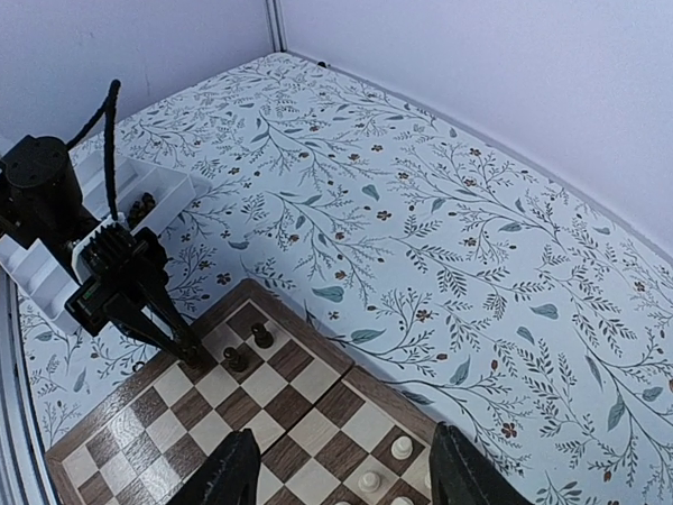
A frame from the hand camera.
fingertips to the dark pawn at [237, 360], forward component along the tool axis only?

About 17.5 centimetres, forward only.

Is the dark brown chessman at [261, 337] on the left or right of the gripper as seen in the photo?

Left for the dark brown chessman at [261, 337].

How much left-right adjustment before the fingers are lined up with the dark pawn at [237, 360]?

Roughly 8.5 centimetres to the left.

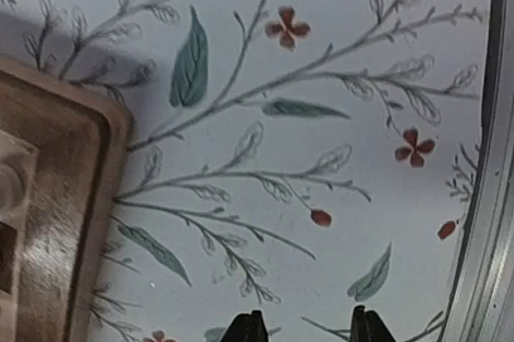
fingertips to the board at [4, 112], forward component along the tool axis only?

About 4.7 centimetres, forward only.

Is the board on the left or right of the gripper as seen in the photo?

Left for the board.

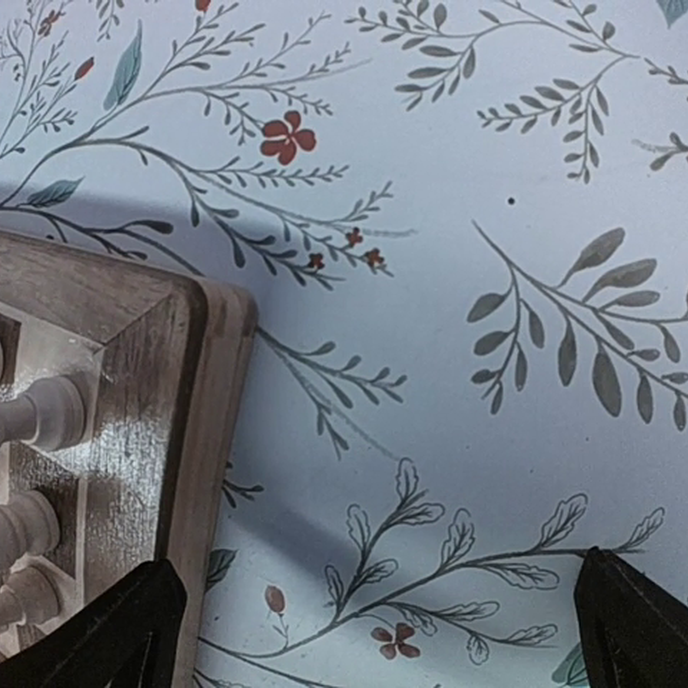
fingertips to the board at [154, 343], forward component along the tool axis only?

About 2.1 centimetres, forward only.

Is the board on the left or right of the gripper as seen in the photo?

Left for the board.

